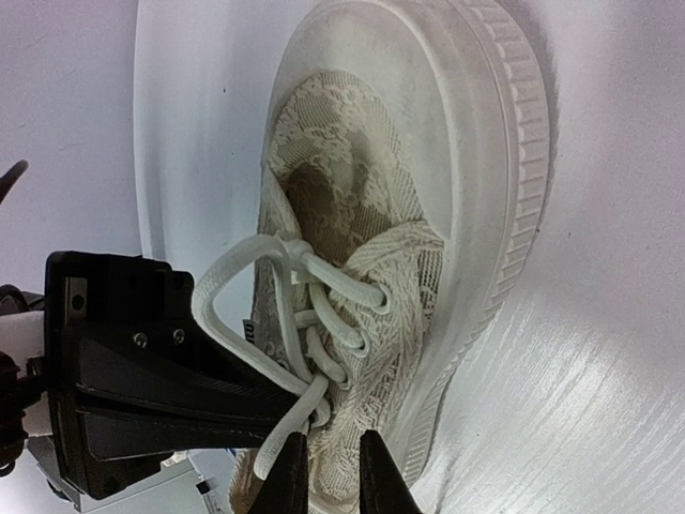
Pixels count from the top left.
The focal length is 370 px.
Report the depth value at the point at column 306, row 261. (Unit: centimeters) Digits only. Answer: 10.5
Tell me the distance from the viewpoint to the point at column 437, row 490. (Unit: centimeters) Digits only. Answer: 16.5
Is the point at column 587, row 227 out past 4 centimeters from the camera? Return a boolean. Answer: True
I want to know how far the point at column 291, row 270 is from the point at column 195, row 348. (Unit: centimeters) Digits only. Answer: 6.6
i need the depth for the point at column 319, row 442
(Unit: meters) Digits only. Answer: 0.116
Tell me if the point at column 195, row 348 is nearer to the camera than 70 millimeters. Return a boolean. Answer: False
